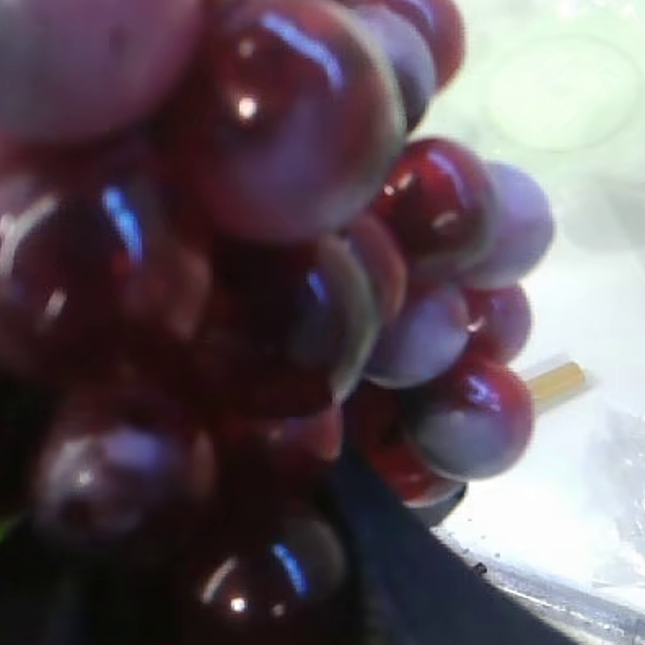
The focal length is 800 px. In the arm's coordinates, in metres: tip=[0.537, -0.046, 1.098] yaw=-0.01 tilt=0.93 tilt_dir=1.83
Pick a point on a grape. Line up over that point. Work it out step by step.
Grape: at (67, 23)
Where the gripper would land: (209, 448)
Offset right in the picture ≈ 0.013 m, after correcting for the viewing angle (in raw pixels, the point is left of the landing spot)
Offset up in the picture ≈ 0.015 m
Picture right, in the arm's axes = (cos(yaw), sin(yaw)) = (cos(-0.01), sin(-0.01)) = (1.000, -0.010)
Picture up, in the arm's axes = (-sin(yaw), cos(yaw)) = (0.010, 1.000)
Move = offset right · picture right + offset up · picture up = 0.013 · (1.000, -0.010) + 0.015 · (0.010, 1.000) = (0.013, 0.015) m
New position = tip + move = (0.537, -0.046) + (0.013, 0.015) = (0.550, -0.031) m
Length of the move = √(0.013² + 0.015²) = 0.01985 m
Lined up already (within 0.02 m)? 0.01985 < 0.02, so yes
